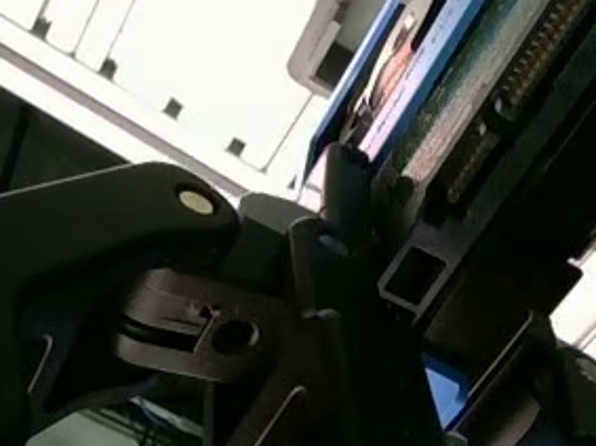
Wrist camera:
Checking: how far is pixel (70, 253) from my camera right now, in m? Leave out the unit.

0.094

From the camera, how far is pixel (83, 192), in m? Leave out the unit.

0.105

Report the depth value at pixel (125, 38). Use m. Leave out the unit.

0.456

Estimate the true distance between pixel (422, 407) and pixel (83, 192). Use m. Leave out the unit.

0.049

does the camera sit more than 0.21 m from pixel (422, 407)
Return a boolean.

False

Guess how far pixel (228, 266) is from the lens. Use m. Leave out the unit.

0.114

